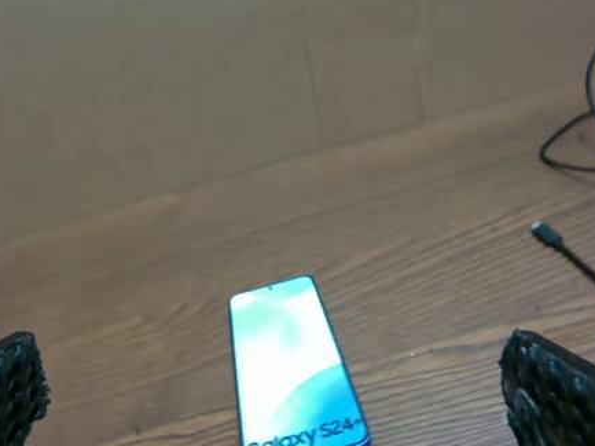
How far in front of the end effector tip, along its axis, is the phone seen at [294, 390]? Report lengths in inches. 5.2 inches
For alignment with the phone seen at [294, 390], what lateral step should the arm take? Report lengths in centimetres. Right: 2.4 centimetres
